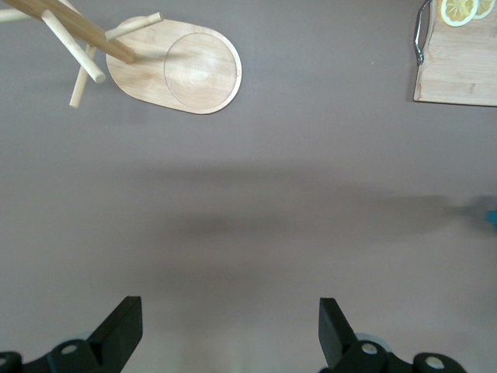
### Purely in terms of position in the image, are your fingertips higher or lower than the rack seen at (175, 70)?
lower

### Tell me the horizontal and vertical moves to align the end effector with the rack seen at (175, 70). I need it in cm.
11.5 to the left; 22.8 up

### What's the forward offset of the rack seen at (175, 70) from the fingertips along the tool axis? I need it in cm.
34.8

